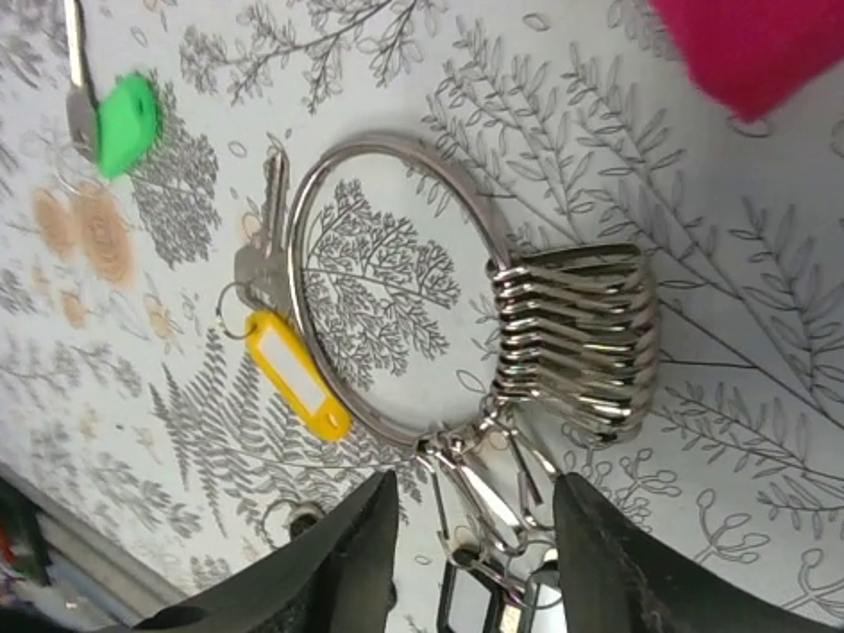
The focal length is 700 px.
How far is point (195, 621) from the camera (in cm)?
7.1
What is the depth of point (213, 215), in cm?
22.2
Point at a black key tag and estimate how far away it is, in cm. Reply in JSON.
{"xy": [471, 605], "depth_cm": 21.1}
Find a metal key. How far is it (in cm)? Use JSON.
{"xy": [83, 102], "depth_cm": 24.0}
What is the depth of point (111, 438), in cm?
33.4
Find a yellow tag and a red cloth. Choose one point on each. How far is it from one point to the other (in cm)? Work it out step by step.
Yellow tag: pixel (278, 349), depth ≈ 22.0 cm
Red cloth: pixel (757, 27), depth ≈ 10.2 cm
Offset in the image plane ≈ 11.2 cm
Depth offset = 22.0 − 10.2 = 11.8 cm
Straight-line distance = √(offset in the image plane² + depth offset²) = √(11.2² + 11.8²) = 16.3 cm
